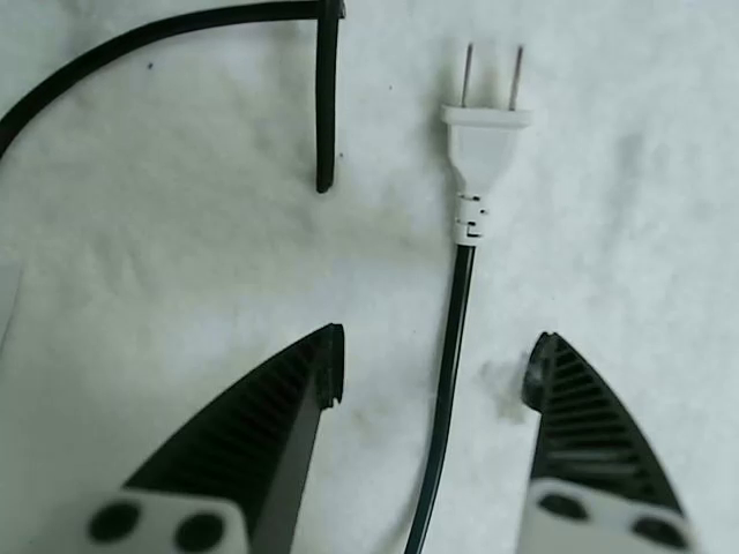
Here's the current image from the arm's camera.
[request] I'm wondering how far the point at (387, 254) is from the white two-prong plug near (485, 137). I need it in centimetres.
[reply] about 4.4 cm
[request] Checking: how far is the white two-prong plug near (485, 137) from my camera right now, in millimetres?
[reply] about 146 mm
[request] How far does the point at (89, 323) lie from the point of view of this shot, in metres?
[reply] about 0.166 m
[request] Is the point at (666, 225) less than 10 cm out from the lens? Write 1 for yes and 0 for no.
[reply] 0
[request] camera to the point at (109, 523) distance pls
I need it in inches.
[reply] about 2.8 in
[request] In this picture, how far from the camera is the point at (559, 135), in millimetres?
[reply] about 149 mm
